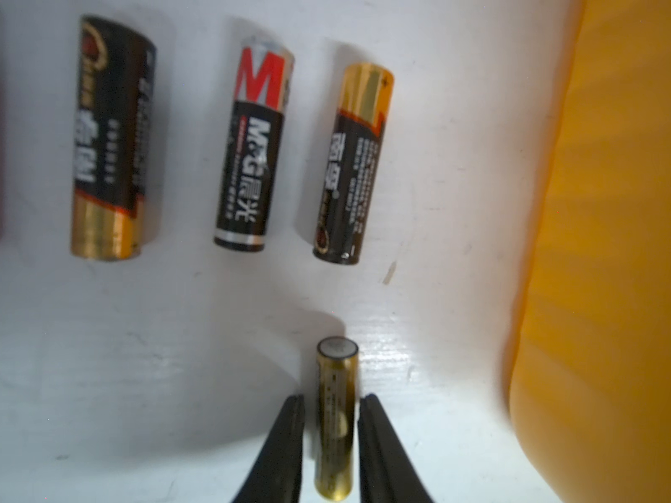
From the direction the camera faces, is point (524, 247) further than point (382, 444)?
Yes

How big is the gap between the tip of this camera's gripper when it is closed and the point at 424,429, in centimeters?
4.1

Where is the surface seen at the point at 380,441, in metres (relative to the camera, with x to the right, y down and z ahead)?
(0.011, 0.045, 0.073)

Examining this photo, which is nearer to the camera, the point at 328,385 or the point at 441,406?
the point at 328,385

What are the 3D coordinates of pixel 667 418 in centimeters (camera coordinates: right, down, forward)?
(7.0, 3.3, 6.1)

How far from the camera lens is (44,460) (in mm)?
82

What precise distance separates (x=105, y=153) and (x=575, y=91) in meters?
0.13

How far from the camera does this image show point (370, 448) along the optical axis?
73mm

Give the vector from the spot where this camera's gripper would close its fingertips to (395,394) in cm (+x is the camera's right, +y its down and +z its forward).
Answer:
(2.3, 0.0, 0.9)

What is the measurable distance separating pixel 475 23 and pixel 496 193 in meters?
0.05

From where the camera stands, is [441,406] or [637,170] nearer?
[637,170]

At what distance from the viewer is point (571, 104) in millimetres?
89

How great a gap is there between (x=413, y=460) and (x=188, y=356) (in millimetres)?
93

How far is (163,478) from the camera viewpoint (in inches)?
3.60

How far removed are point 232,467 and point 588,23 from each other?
174 millimetres

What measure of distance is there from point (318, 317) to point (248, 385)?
0.100ft

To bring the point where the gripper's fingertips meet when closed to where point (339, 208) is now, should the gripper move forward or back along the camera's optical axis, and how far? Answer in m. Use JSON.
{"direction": "back", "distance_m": 0.021}

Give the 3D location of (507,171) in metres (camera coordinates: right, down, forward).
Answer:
(0.058, -0.025, 0.096)

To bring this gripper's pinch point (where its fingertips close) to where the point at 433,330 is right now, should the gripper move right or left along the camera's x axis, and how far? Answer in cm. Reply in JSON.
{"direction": "right", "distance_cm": 3.6}

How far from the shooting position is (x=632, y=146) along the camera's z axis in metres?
0.07

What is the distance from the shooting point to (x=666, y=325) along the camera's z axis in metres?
0.06

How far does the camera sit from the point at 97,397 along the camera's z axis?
0.270 feet

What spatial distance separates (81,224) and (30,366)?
0.05m

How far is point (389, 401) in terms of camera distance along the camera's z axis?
105mm

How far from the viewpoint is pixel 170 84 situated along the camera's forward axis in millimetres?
71
